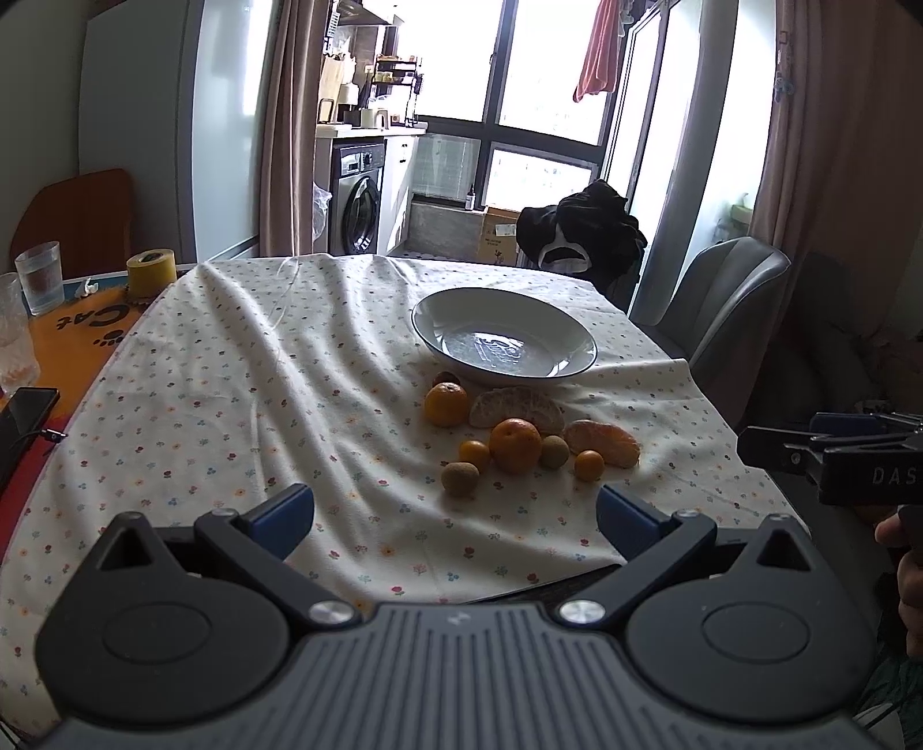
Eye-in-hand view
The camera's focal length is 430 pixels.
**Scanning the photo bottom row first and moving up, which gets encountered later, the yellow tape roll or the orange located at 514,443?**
The yellow tape roll.

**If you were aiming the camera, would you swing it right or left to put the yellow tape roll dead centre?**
Left.

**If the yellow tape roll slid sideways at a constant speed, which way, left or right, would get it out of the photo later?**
Right.

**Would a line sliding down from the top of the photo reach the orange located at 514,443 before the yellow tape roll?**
No.

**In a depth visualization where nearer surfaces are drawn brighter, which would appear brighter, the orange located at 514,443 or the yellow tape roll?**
The orange.

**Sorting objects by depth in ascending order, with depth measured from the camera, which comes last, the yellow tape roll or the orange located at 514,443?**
The yellow tape roll.

